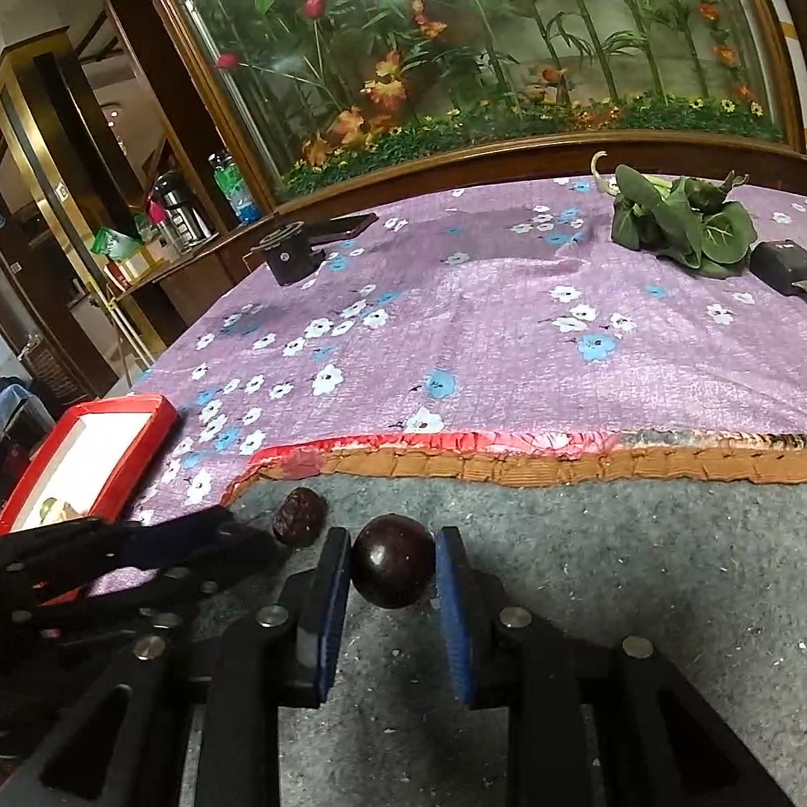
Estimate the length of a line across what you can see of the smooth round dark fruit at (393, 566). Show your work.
True size ≈ 3.0 cm
Endpoints: (393, 513), (393, 609)
Size in the image = 609 − 513 = 96 px
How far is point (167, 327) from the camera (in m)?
1.927
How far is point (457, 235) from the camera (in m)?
0.386
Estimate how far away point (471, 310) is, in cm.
26.0
